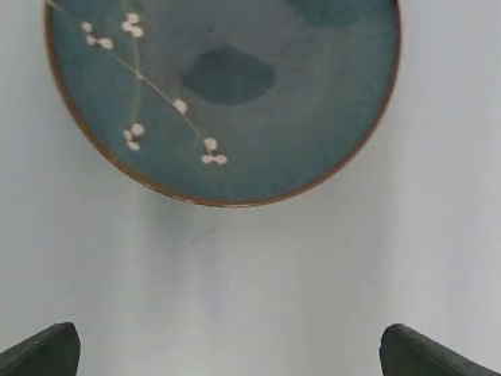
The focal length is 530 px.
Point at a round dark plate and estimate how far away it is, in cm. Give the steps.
Pixel: (228, 73)
Edge pixels: (55, 76), (395, 76)
Span in the image = 395 - 55 = 340 px
Physical span ≈ 20.6 cm
Distance = focal length * physical span / span in the image = 530 * 20.6 / 340 = 32.1 cm
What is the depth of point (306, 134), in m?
0.332
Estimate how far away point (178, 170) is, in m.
0.318
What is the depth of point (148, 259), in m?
0.345
